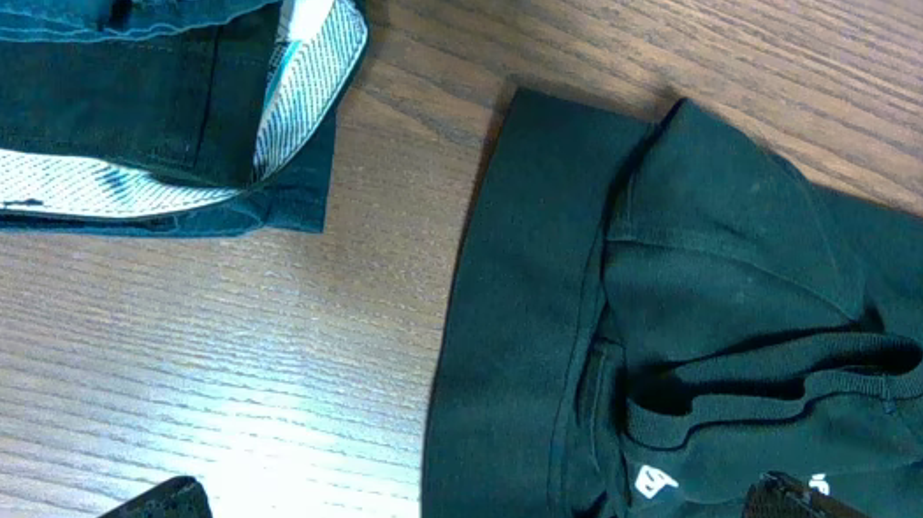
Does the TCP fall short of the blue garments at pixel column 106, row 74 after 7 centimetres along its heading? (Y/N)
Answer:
Y
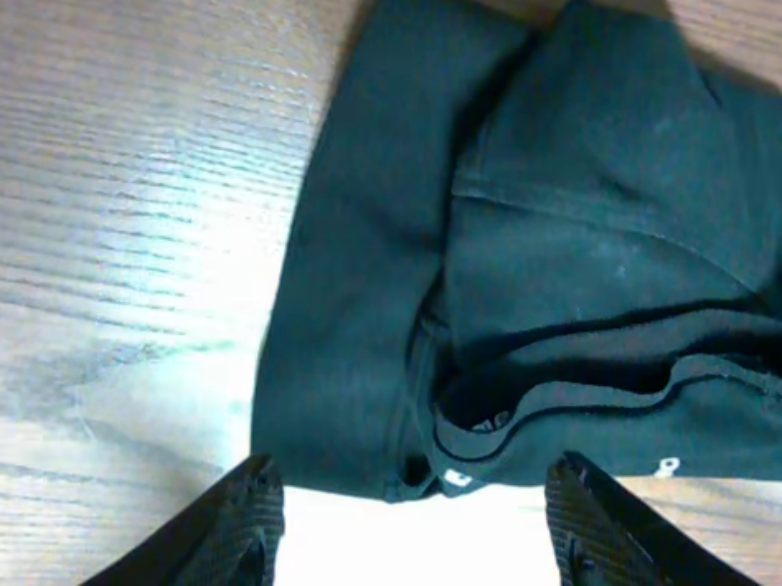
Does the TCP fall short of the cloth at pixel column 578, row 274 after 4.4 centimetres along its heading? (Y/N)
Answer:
Y
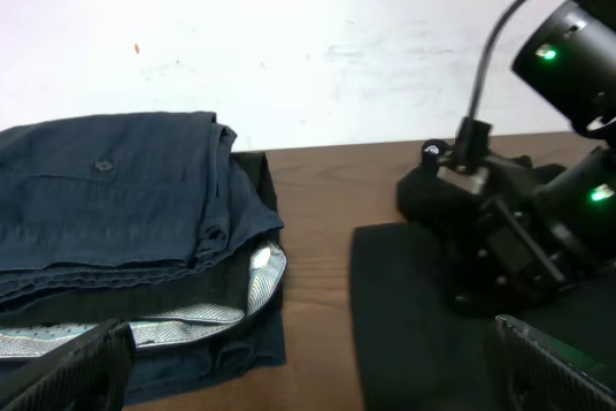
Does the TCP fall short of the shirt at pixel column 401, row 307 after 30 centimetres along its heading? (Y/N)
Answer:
N
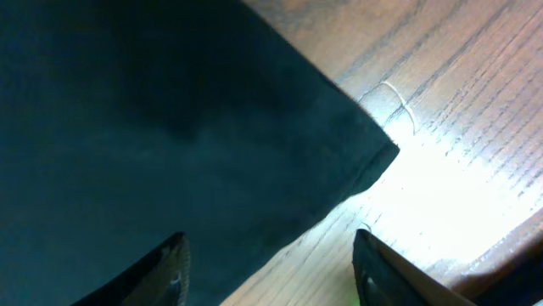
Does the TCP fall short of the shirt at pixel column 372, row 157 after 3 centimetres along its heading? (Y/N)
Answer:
Y
